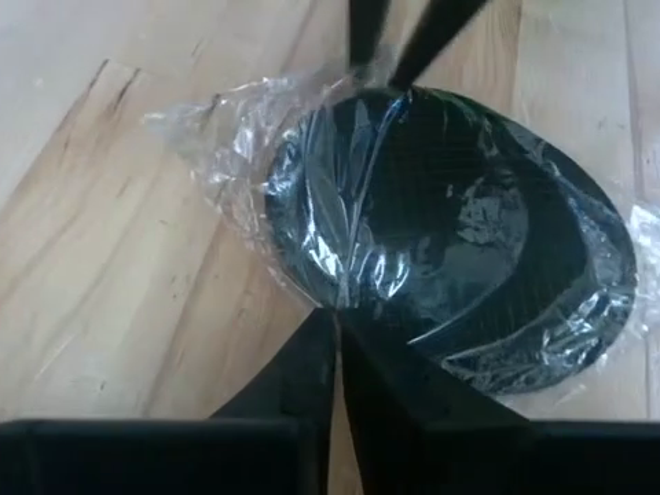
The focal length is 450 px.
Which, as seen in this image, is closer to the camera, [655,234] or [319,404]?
[319,404]

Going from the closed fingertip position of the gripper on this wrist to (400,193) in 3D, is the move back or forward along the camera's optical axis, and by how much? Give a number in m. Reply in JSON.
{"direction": "forward", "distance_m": 0.018}

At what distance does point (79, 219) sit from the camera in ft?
0.36

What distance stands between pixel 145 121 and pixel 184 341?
0.07m

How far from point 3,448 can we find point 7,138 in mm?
113

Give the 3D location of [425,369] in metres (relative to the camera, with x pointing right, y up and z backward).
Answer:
(0.016, -0.020, -0.074)

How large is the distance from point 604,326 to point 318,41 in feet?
0.40

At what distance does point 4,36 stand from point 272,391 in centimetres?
13.9

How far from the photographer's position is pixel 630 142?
0.16 meters

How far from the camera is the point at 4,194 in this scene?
10.8 centimetres

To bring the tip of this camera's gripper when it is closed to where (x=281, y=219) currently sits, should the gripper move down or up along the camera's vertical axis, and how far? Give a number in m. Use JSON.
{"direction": "up", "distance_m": 0.028}

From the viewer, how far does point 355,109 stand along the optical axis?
138 mm

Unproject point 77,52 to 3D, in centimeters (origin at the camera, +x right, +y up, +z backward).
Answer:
(-7.7, 5.9, -13.0)

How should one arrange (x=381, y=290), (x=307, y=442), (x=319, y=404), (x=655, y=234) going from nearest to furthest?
(x=307, y=442) < (x=319, y=404) < (x=381, y=290) < (x=655, y=234)

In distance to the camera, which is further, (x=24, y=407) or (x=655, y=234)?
(x=655, y=234)

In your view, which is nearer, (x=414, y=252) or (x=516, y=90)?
(x=414, y=252)

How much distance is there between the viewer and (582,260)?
0.13m

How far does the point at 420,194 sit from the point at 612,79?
3.99 inches

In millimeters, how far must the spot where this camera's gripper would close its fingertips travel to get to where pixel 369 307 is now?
9

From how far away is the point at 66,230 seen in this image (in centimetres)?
10.8

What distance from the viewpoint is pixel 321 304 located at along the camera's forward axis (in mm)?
112

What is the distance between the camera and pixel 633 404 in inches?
4.65

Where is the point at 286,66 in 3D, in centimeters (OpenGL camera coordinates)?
(-1.4, 5.8, -14.4)

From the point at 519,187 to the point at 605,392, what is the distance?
0.193 feet

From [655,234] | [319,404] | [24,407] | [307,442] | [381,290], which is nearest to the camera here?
[307,442]

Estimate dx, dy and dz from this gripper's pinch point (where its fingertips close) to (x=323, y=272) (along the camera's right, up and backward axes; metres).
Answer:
(-0.005, 0.014, -0.006)

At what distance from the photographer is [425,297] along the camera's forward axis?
4.59 inches
